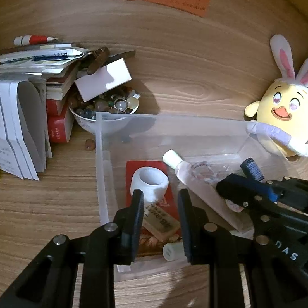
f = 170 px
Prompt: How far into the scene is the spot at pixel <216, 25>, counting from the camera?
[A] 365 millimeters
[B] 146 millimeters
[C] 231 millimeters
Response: [C] 231 millimeters

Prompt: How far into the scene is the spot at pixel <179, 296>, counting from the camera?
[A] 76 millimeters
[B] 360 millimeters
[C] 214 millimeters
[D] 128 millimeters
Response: [D] 128 millimeters

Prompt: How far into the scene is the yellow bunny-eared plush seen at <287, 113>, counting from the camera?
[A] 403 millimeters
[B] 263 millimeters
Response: [B] 263 millimeters

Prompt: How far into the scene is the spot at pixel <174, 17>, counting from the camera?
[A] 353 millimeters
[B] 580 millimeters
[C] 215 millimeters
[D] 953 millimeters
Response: [C] 215 millimeters

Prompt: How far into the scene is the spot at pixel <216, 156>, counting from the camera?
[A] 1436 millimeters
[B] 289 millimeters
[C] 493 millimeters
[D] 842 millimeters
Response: [B] 289 millimeters

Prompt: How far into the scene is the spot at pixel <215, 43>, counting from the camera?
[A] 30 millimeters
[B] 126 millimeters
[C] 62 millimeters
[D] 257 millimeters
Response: [D] 257 millimeters

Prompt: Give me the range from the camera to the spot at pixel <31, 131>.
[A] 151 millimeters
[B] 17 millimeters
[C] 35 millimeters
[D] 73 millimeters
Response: [A] 151 millimeters

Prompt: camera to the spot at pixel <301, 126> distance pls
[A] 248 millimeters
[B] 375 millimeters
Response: [A] 248 millimeters

